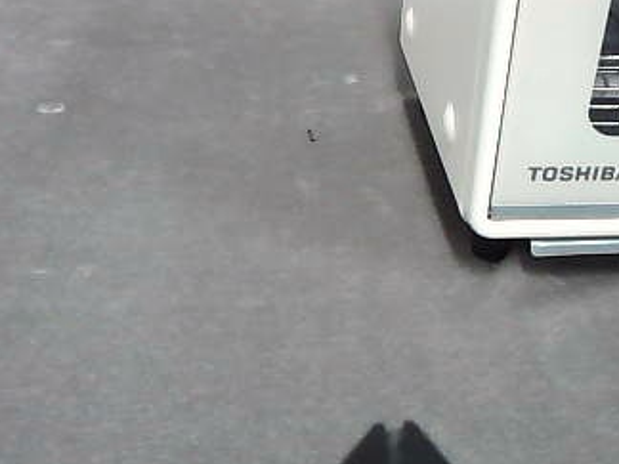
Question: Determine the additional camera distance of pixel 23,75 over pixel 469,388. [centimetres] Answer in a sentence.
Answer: The gap is 23.3cm.

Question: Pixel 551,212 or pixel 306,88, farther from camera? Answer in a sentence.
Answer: The more distant is pixel 306,88.

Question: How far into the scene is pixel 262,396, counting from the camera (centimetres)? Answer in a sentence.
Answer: It's 30.3cm away.

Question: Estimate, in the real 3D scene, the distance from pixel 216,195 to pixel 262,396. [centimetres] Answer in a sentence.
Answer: My estimate is 14.1cm.

